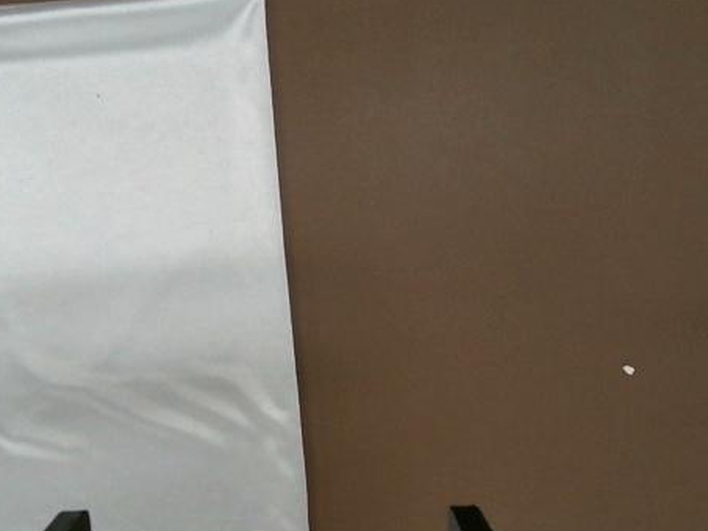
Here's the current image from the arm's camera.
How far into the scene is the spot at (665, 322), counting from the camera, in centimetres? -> 55.8
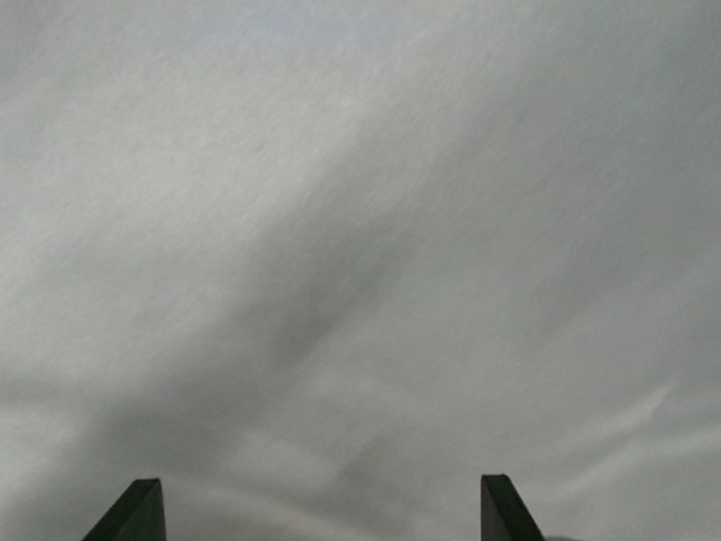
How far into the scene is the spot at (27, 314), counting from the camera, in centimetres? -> 20.3
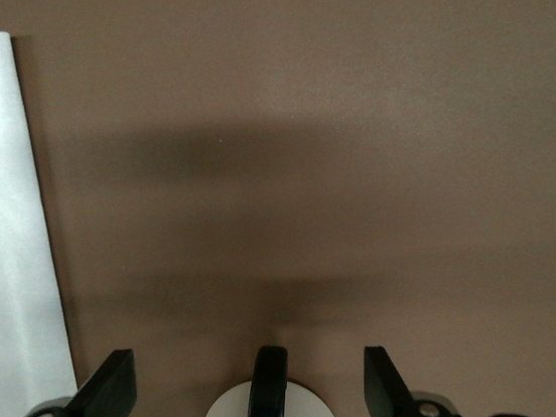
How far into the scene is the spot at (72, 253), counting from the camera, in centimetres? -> 23.9
